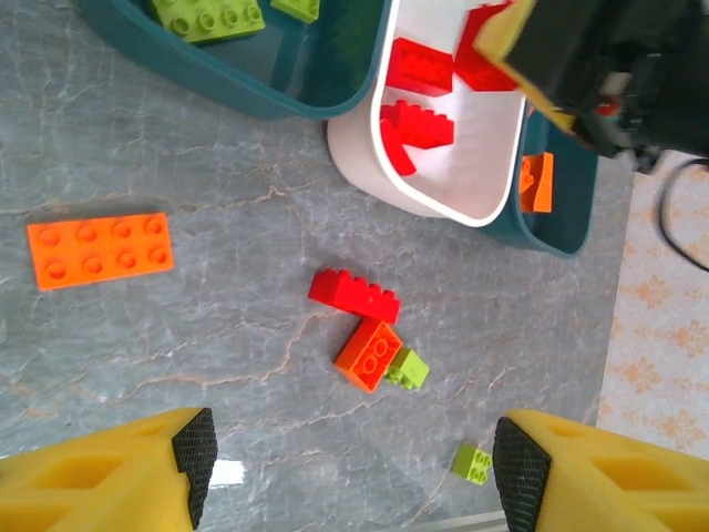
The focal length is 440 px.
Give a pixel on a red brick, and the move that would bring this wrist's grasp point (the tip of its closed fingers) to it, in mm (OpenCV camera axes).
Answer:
[353,295], offset (2, -15, 211)

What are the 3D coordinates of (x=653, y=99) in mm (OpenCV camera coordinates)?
(134, -74, 190)

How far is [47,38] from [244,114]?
106 mm

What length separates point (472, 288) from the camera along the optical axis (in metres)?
0.449

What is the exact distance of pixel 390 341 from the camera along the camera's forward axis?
1.152 feet

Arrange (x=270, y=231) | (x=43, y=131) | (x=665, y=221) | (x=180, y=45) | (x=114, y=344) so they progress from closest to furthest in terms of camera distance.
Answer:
(x=180, y=45) < (x=43, y=131) < (x=114, y=344) < (x=270, y=231) < (x=665, y=221)

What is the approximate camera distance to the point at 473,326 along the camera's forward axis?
1.490 feet

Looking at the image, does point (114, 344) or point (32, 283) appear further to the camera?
point (114, 344)

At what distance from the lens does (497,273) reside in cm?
47.9

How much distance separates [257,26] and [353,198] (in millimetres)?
135

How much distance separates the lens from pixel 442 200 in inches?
15.39

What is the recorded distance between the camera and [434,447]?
16.62 inches

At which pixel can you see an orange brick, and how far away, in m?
(535, 181), 0.465 m

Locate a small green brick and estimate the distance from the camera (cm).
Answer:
(472, 460), 43.4 cm

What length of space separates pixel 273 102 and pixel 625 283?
0.758m

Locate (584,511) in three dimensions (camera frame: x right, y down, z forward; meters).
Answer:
(0.033, 0.034, 0.060)

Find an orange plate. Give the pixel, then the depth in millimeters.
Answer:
(99, 249), 219 millimeters

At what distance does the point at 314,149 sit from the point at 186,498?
26.6 cm

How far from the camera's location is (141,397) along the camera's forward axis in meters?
0.246

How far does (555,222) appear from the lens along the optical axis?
491mm

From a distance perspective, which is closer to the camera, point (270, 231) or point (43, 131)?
point (43, 131)
